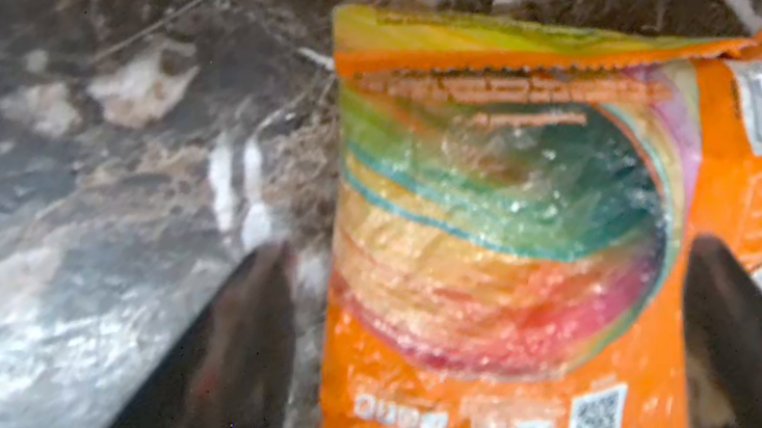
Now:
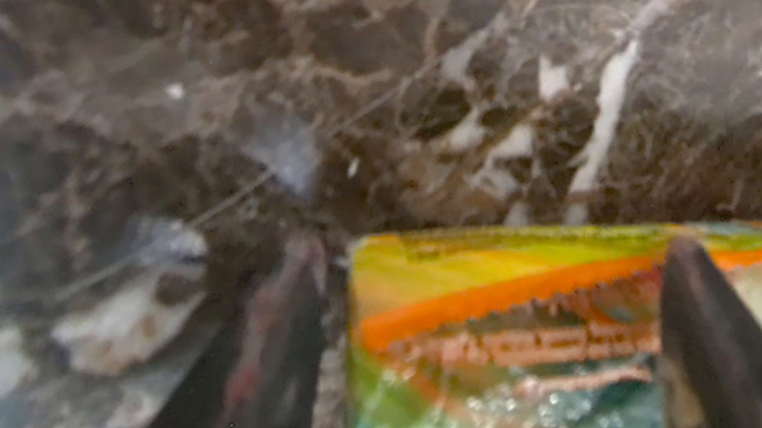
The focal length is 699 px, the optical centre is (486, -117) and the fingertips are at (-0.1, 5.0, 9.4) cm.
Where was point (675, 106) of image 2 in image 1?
out of view
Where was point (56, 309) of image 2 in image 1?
[89, 70]
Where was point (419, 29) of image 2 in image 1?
out of view
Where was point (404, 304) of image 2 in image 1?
[377, 51]
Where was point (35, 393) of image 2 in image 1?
[81, 136]
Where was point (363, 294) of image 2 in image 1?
[343, 40]
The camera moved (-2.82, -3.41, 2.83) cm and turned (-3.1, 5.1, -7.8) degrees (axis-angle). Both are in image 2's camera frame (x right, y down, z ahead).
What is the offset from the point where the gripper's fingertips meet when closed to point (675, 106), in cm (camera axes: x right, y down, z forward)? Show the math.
In image 1: out of view, so can't triangulate
Estimated depth ≈ 12.7 cm
Right of the camera ≈ 3.4 cm
Down from the camera ≈ 3.8 cm
Offset = (right, down, depth) - fingertips = (3.4, 3.8, 12.7) - (-0.1, 5.0, 9.4) = (3.5, -1.2, 3.3) cm
Would the fingertips close on that exact spot? no
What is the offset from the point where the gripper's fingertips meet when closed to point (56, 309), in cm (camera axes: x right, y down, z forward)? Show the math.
In image 1: (89, 70)
Lens distortion: small
Without the rotation = (89, 70) rotated by (3.1, -5.1, 7.8) degrees = (-13, -22)
Disparity in y = -22 - 309 = -331 px
Pixels from centre = -22 - (-117) = 95 px
Depth = (focal length · move down - pixels from centre · move ahead) / disparity = (699 · (-3.41) - 95 · 2.83) / (-331) = (-2383.59 - 268.85) / (-331) = -2652.44 / (-331) = 8.0 cm
Right of the camera ≈ -4.9 cm
Down from the camera ≈ 4.6 cm
Offset = (right, down, depth) - fingertips = (-4.9, 4.6, 8.0) - (-0.1, 5.0, 9.4) = (-4.8, -0.4, -1.4) cm
Would the fingertips close on that exact spot? maybe
